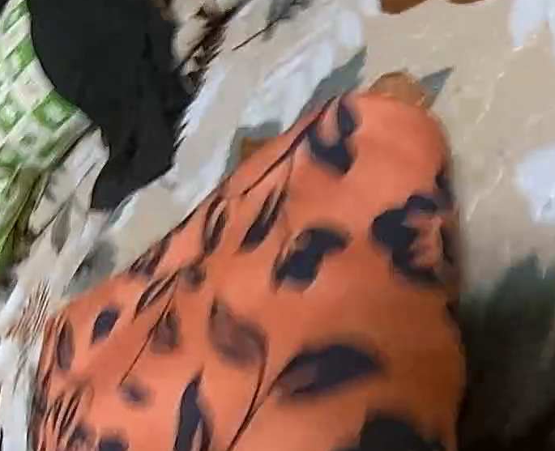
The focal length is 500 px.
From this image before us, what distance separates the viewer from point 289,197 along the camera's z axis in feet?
0.558

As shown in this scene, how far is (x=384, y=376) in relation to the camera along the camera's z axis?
124 mm

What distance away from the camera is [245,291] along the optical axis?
0.163 metres

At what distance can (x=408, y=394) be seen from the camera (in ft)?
0.395

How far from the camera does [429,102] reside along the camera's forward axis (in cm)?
22.3

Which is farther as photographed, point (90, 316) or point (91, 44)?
point (91, 44)

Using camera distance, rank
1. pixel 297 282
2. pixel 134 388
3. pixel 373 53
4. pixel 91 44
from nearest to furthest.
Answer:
pixel 297 282 < pixel 134 388 < pixel 373 53 < pixel 91 44

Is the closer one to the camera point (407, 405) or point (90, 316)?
point (407, 405)

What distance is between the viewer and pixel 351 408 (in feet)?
0.393

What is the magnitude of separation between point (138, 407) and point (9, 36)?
49.6 cm

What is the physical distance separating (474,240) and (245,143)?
0.617 ft

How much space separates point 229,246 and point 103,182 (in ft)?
1.031

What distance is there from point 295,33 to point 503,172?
21.8 cm

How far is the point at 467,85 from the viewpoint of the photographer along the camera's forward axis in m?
0.211

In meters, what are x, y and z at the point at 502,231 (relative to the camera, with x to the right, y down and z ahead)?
(0.081, 0.000, 0.168)

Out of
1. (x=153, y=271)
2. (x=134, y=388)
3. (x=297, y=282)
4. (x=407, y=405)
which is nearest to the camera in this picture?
(x=407, y=405)

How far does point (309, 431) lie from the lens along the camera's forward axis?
0.121 m

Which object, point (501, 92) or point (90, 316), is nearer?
point (501, 92)

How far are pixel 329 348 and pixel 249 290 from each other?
0.129 ft

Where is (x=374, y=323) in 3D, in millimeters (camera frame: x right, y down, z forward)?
(27, 27, 133)

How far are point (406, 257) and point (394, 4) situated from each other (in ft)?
0.646

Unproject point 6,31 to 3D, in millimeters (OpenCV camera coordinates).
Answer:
(-309, -242, 490)

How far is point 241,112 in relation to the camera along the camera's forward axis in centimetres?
35.1
